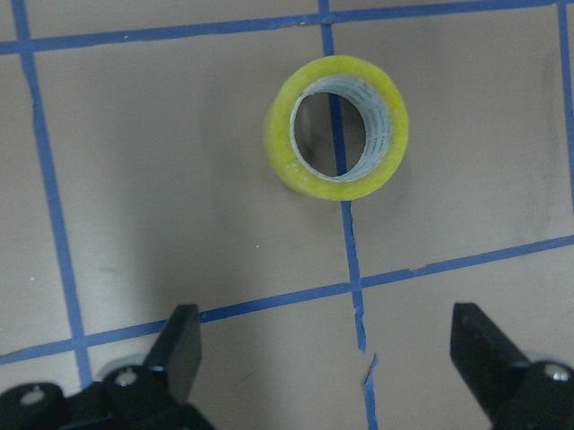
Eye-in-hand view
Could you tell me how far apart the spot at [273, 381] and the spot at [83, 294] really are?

About 17.7cm

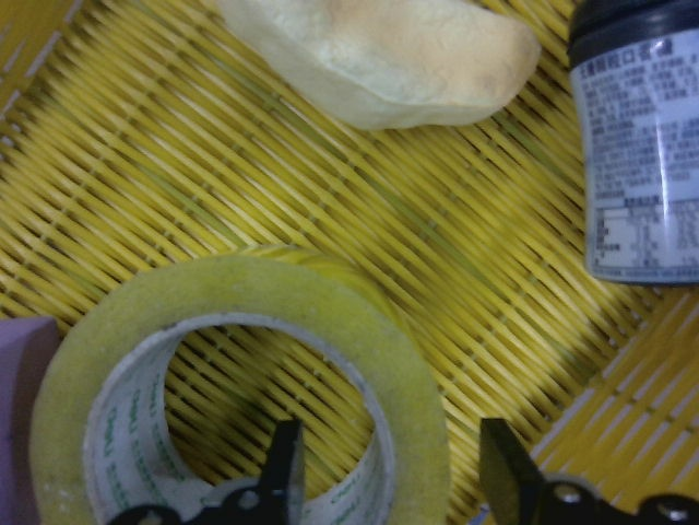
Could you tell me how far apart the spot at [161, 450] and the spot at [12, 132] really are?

About 11.5cm

